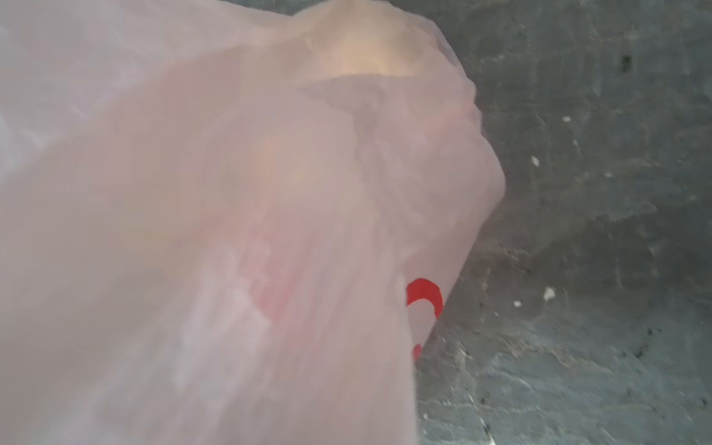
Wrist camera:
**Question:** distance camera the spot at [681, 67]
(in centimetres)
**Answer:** 20

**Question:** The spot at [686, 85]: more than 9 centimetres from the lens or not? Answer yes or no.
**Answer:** yes

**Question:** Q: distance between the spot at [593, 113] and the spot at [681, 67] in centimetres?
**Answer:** 4

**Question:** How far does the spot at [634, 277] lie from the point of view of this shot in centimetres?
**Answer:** 19

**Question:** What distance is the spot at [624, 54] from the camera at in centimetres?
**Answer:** 21

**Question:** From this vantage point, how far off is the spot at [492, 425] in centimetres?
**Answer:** 20

